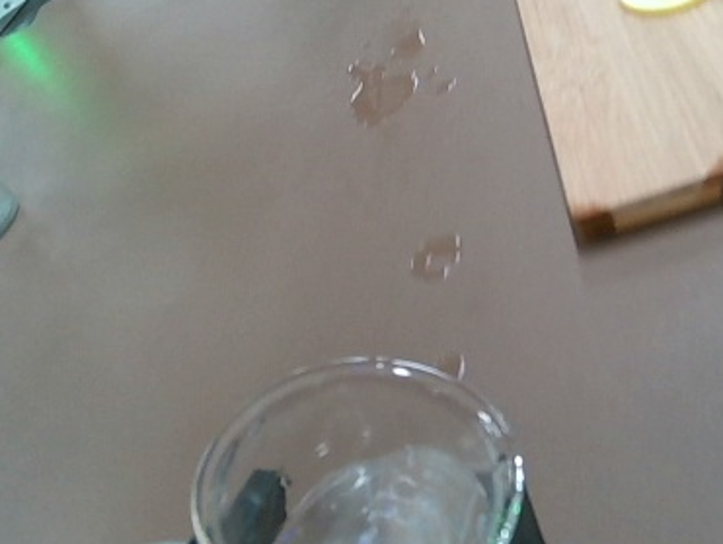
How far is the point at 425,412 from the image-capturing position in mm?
200

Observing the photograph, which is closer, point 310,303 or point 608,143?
point 608,143

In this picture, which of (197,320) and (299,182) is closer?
(197,320)

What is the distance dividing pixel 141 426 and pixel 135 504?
4.2cm

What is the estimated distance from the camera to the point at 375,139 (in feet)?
1.429

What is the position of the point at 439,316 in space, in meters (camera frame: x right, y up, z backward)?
(0.034, -0.019, -0.323)

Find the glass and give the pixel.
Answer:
(359,537)

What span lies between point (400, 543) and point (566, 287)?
0.158 m

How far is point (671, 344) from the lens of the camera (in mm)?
260

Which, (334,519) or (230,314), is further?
(230,314)

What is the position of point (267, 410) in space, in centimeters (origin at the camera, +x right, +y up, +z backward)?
(-2.5, -3.7, -20.8)

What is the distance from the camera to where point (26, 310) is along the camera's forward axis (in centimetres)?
49.5

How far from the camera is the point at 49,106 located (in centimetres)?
73.0

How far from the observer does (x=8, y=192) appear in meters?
0.608

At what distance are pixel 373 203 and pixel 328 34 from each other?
0.214m

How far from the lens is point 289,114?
503mm

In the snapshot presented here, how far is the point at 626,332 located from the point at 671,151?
0.081 m

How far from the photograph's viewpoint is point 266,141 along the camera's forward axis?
49.3 centimetres
